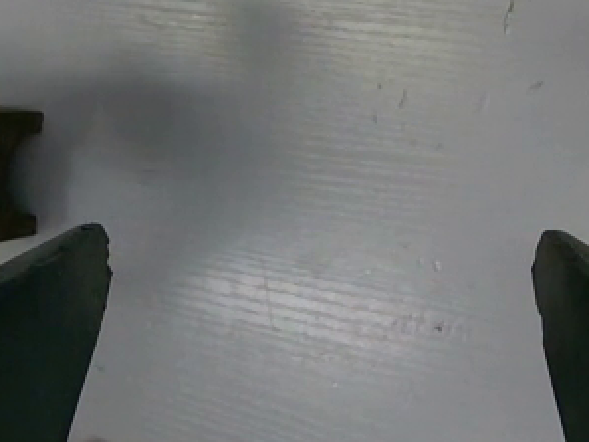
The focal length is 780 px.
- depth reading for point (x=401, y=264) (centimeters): 31
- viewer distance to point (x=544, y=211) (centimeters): 28
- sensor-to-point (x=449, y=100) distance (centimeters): 29
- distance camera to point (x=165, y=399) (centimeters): 36
